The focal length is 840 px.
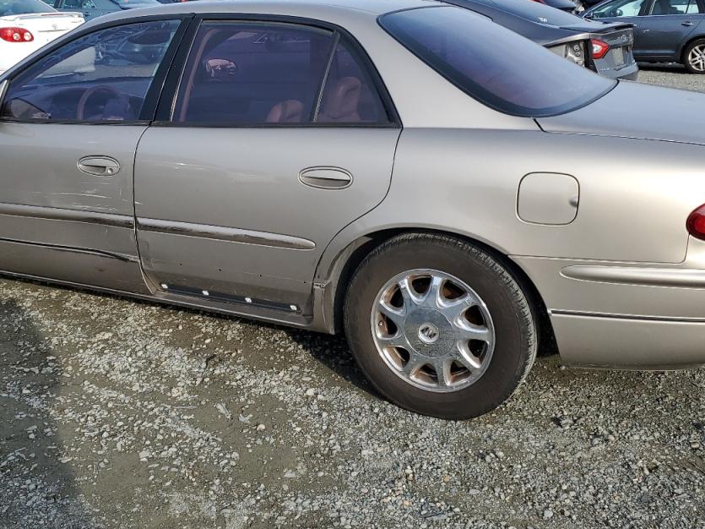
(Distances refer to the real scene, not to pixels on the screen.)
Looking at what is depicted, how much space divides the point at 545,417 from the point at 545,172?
3.33 feet

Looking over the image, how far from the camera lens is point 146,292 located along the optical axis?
3.81 meters

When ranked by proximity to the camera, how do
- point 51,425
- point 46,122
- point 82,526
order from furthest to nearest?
point 46,122
point 51,425
point 82,526

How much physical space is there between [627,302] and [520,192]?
20.5 inches

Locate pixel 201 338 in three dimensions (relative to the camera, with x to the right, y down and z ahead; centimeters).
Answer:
(-73, 35, 400)

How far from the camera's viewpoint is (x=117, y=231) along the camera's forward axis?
369cm

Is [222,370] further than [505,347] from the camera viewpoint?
Yes

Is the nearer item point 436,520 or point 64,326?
point 436,520

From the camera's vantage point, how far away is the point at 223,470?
2.97 m

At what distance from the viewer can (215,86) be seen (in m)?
3.55

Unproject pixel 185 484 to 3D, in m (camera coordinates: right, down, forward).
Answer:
(-0.58, 0.76, 2.89)

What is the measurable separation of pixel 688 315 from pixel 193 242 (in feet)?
6.36

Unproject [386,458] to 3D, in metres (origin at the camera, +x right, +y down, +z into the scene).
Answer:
(0.12, 0.70, 3.06)

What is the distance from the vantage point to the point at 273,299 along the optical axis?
3.52 m

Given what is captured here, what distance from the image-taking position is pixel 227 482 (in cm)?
290

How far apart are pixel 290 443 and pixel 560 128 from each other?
1516 millimetres

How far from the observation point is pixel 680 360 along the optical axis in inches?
118

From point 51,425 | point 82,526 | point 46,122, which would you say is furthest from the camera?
point 46,122

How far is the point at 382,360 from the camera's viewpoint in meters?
3.31

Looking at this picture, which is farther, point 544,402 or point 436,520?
point 544,402

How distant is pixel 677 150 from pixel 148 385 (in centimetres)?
227

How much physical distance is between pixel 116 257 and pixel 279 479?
4.60 feet

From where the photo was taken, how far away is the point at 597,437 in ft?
10.5
